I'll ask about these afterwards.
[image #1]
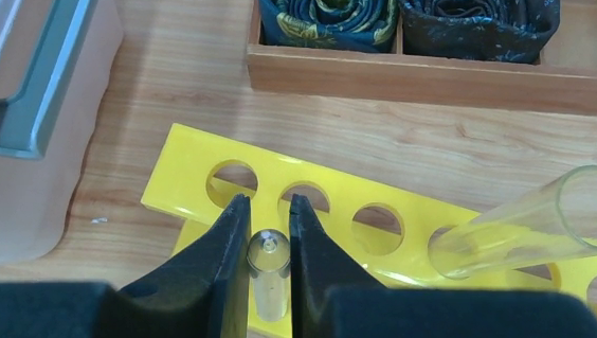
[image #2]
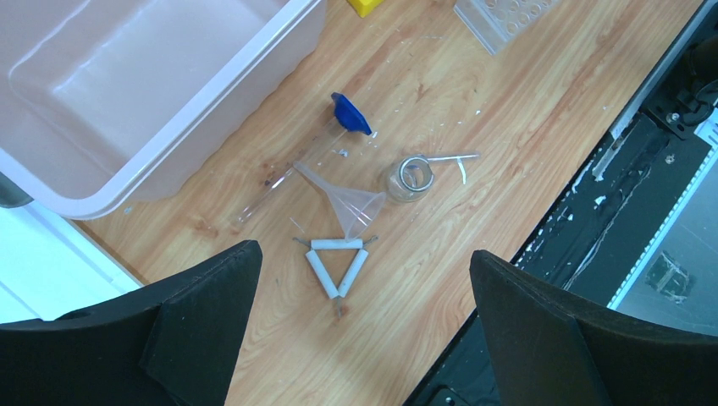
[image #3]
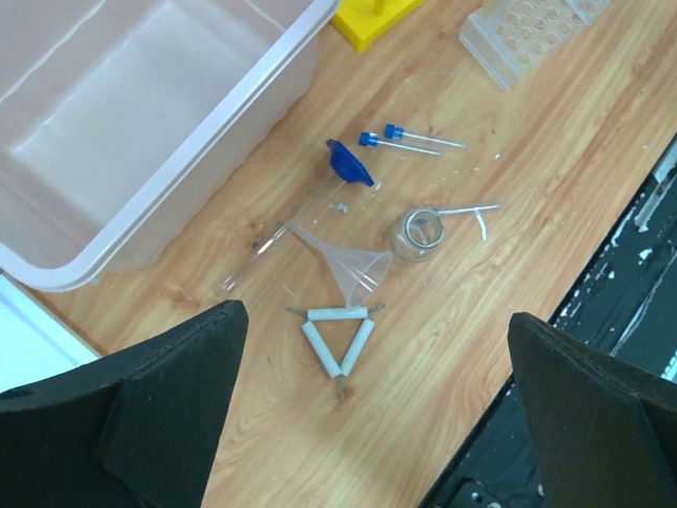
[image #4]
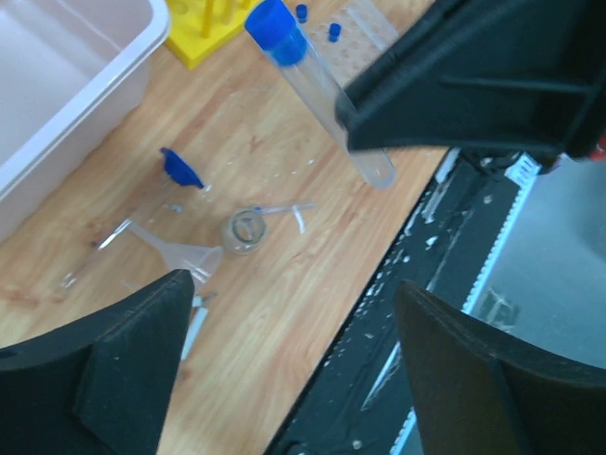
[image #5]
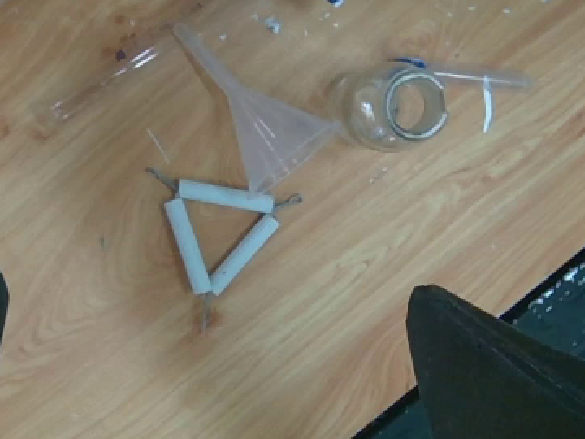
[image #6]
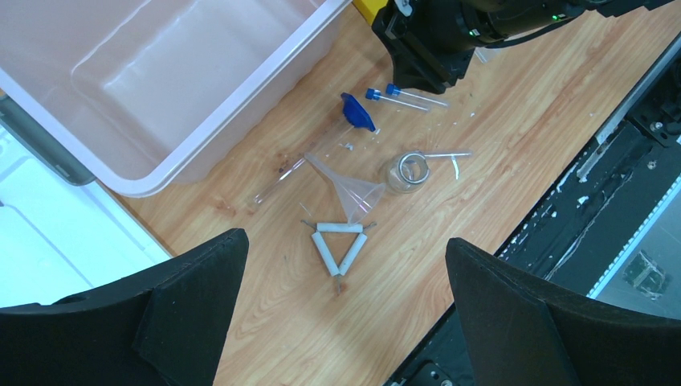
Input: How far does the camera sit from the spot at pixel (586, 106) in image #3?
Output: The spot at pixel (586, 106) in image #3 sits about 46.1cm away.
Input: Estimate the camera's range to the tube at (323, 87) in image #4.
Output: It's about 12.9cm away.
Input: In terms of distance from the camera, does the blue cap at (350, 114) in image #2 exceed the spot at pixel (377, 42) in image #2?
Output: no
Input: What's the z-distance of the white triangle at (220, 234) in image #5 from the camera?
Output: It's about 40.4cm away.
